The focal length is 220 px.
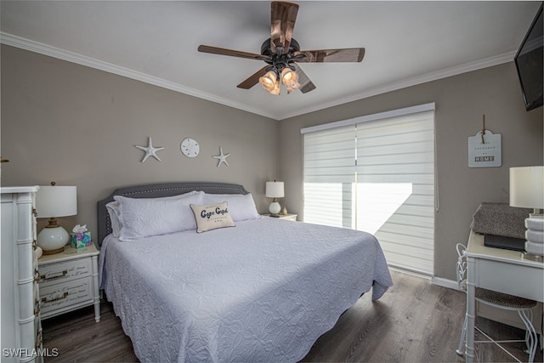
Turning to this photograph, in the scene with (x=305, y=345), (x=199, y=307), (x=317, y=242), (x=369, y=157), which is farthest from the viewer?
(x=369, y=157)

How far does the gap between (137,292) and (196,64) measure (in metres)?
2.23

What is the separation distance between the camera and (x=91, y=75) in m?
2.37

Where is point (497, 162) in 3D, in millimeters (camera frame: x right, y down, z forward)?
(2337, -194, 2291)

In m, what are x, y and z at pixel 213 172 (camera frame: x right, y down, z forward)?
(-0.90, -0.14, 3.43)

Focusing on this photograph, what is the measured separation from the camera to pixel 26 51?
204 centimetres

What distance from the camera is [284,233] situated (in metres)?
2.27

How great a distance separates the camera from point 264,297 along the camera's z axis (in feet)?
3.74

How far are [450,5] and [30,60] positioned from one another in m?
3.58

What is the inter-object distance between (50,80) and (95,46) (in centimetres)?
57

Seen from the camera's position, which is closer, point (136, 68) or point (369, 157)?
point (136, 68)

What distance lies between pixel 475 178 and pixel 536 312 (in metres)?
1.26

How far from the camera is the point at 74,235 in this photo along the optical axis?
6.79ft

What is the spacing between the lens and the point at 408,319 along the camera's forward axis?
2004mm

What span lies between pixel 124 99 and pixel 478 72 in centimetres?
397

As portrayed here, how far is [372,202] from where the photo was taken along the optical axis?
3230mm

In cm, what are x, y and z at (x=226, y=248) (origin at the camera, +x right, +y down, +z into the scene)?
(-36, 53, 176)

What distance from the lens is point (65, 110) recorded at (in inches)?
87.7

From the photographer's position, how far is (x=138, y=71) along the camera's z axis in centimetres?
261

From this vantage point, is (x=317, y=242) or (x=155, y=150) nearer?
(x=317, y=242)

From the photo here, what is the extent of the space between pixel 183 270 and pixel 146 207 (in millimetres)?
1206

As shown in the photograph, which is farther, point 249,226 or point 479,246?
point 249,226

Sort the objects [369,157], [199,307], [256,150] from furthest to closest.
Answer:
1. [256,150]
2. [369,157]
3. [199,307]
